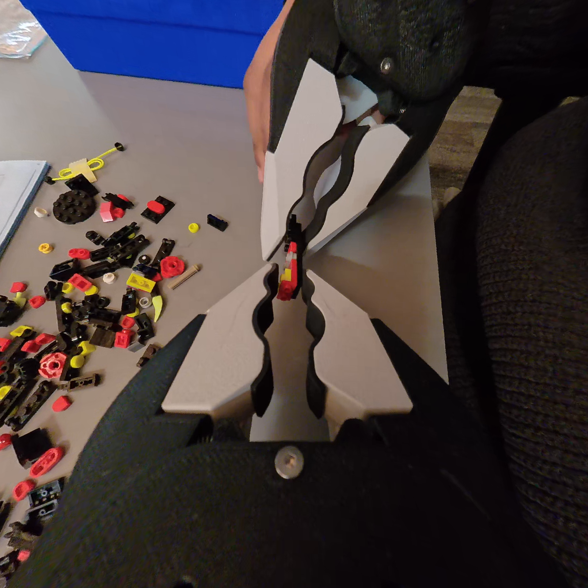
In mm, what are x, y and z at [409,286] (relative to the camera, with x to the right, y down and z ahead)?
(88, -6, 188)

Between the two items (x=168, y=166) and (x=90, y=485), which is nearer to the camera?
(x=90, y=485)

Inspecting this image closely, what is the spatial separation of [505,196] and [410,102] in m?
0.10

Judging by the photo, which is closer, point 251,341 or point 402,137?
point 251,341

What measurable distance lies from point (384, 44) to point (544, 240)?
0.13 meters

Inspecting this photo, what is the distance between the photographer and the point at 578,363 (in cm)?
10.9

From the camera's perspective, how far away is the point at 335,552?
0.04 metres

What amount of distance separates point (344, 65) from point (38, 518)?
10.89 inches

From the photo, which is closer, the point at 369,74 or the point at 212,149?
the point at 369,74

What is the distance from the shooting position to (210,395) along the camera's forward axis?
0.07 meters

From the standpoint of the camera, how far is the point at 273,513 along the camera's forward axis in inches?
1.71

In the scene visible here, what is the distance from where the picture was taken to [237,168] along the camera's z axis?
0.765ft

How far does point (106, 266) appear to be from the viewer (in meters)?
0.18

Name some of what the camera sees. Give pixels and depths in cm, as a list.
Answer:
- table (178,133): 25.1 cm
- model (288,273): 13.4 cm

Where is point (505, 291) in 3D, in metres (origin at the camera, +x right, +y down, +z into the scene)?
(0.121, -0.001, 0.141)

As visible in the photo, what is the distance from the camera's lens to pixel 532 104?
22.9 cm

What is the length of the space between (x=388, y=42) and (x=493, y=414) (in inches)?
7.81

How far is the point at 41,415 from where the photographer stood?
153 mm
